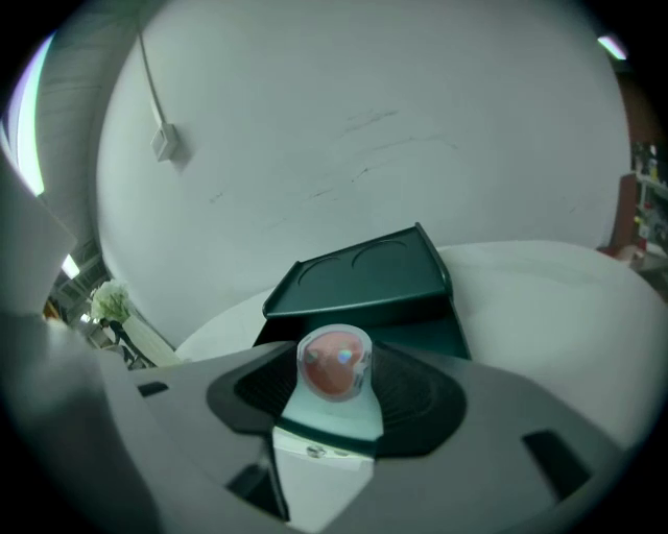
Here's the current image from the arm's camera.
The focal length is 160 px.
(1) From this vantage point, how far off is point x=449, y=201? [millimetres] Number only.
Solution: 276
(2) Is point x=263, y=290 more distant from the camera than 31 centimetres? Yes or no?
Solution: yes
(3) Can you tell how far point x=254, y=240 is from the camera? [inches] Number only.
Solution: 15.9
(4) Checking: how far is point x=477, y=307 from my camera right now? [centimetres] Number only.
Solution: 15.1
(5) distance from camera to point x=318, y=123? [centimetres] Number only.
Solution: 24.2
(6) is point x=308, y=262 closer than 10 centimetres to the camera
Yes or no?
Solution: no
